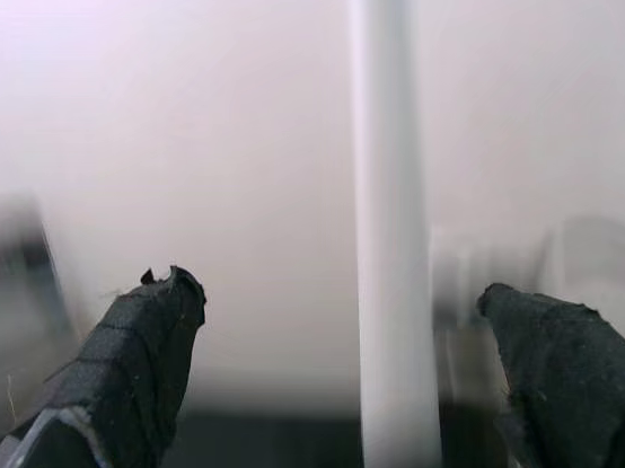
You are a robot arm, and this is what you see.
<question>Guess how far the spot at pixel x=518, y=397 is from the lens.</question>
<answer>0.087m</answer>
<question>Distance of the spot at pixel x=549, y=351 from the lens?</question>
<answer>0.079m</answer>
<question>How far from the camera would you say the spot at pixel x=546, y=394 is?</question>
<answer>0.079m</answer>
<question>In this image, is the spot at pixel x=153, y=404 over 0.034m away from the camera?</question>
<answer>Yes</answer>
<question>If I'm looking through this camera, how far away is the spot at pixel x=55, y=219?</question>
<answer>0.856m</answer>
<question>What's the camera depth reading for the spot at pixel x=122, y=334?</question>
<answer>0.072m</answer>
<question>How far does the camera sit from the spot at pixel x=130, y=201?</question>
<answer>0.802m</answer>
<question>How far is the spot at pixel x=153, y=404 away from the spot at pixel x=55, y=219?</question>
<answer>0.906m</answer>
